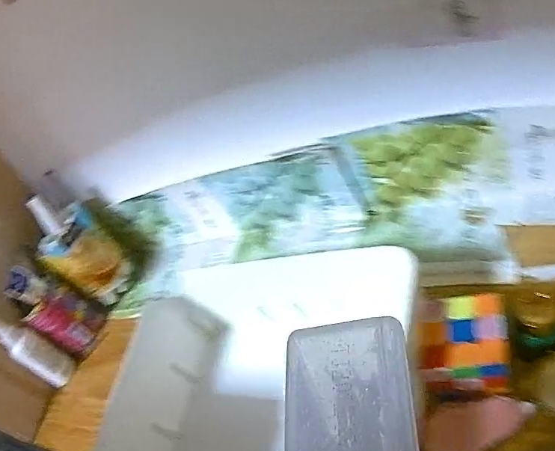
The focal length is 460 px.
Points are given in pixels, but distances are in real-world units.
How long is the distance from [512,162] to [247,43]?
25.3cm

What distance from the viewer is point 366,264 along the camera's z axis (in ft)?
1.085

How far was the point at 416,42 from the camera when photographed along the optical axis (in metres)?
0.331

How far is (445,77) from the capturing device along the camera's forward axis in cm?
34.4

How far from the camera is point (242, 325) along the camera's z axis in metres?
0.450

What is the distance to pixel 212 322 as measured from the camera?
457 mm

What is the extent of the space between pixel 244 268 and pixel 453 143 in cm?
21.1

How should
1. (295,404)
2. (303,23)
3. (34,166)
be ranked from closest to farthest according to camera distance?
(295,404) → (303,23) → (34,166)

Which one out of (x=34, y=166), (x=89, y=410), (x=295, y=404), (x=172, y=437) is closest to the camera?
(x=295, y=404)

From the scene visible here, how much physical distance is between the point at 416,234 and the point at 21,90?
480 millimetres

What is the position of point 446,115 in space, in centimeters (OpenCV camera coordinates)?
(13.7, -9.9, 36.8)

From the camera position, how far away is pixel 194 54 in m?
0.398

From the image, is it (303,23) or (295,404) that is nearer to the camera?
(295,404)

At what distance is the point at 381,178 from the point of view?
1.457 ft

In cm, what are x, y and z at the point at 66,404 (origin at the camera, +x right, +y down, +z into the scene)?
(-28.7, 21.2, 53.2)

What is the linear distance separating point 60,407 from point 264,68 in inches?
18.80

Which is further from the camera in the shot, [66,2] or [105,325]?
[105,325]

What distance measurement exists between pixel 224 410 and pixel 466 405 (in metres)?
0.219

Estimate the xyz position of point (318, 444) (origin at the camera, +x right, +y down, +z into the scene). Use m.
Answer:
(0.008, 0.049, 0.095)

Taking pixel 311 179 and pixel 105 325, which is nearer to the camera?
pixel 311 179

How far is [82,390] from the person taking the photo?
530mm

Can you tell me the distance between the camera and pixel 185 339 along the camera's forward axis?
437 mm

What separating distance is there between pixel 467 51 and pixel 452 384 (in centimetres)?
25.1
